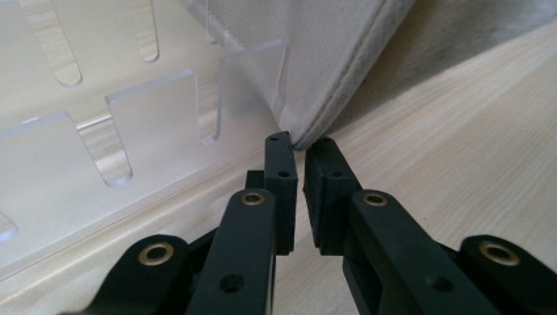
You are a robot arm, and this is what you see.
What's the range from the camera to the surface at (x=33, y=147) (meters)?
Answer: approx. 0.080 meters
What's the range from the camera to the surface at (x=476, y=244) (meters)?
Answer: approx. 0.061 meters
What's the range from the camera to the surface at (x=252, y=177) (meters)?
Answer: approx. 0.096 meters
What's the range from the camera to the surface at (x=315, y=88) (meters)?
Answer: approx. 0.096 meters
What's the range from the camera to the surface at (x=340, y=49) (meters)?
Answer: approx. 0.083 meters
